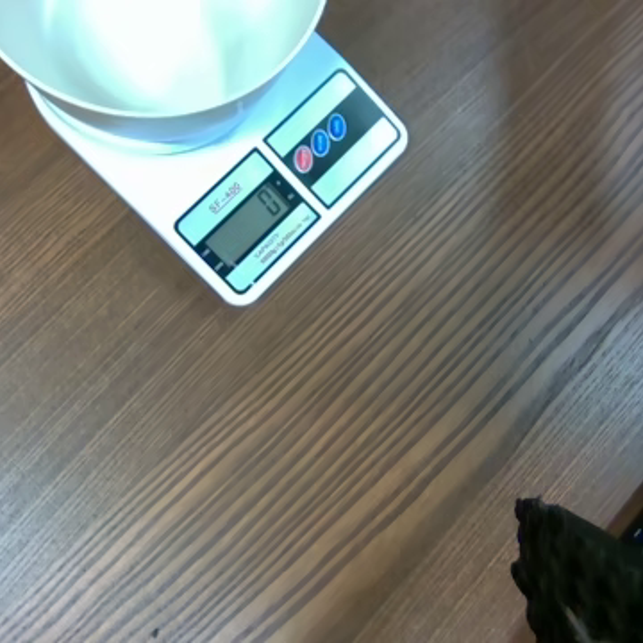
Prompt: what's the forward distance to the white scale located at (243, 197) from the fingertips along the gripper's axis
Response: approximately 25.6 cm

